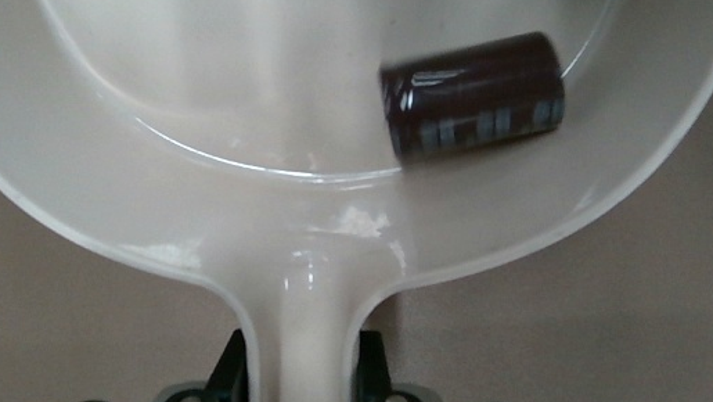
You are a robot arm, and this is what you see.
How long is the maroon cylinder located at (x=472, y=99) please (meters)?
about 0.056 meters

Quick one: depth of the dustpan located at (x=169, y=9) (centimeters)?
about 18.3 centimeters

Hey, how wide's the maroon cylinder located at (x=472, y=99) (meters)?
about 0.034 meters

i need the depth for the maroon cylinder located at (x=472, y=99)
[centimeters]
about 17.1 centimeters

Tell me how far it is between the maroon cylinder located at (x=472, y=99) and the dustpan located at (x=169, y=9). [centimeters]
about 10.6 centimeters

